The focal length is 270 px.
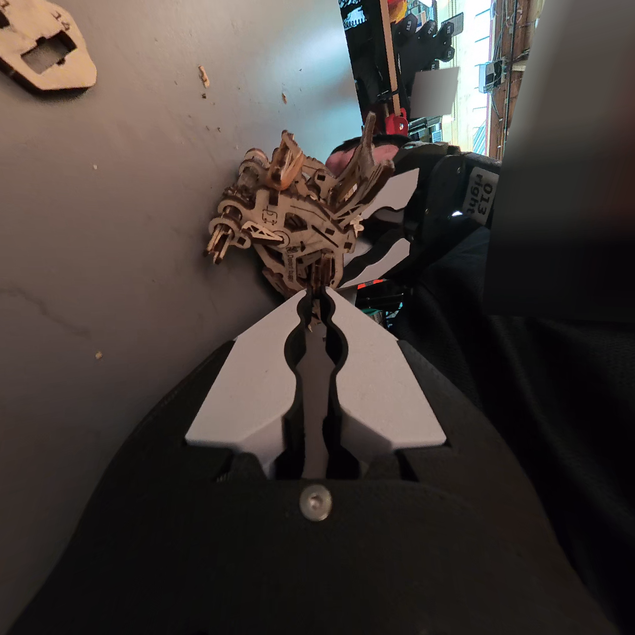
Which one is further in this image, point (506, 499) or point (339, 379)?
point (339, 379)

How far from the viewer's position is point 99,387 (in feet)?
0.241

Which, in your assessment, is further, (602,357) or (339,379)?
(602,357)

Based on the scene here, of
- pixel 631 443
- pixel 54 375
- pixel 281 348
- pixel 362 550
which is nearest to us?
pixel 362 550

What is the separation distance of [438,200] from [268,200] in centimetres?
17.0

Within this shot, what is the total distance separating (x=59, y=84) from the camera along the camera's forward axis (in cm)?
7.0

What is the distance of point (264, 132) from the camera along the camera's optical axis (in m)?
0.178

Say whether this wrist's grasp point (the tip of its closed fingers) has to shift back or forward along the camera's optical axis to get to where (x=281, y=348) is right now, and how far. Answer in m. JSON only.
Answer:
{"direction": "back", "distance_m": 0.061}

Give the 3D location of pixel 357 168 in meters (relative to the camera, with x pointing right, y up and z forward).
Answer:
(0.018, 0.068, 0.122)

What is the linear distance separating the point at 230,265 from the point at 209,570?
4.46 inches

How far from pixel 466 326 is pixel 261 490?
0.242 m

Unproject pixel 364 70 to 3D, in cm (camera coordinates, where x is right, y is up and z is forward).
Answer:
(27.5, 144.4, 155.6)

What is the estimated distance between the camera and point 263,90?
18.4 cm

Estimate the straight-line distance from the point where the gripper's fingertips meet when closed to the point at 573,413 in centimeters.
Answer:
18.4

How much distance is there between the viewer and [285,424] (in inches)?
2.71

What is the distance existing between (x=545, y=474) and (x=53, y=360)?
0.250m

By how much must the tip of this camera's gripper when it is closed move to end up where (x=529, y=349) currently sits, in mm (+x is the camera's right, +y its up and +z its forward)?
(163, -40, 53)

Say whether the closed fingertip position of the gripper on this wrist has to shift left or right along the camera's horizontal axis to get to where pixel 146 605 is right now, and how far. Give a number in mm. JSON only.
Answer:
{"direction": "left", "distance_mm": 25}

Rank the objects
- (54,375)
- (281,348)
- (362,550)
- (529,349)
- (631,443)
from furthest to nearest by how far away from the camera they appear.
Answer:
(529,349) → (631,443) → (281,348) → (54,375) → (362,550)

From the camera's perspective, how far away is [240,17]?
16.7cm

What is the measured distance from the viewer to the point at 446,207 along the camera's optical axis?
234mm

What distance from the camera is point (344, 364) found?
0.278ft

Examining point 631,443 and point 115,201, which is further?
point 631,443

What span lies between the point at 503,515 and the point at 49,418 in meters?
0.101

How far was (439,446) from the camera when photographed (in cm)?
6.3

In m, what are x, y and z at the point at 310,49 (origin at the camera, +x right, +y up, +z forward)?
(-0.008, 0.305, 0.304)

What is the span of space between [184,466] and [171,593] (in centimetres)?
2.2
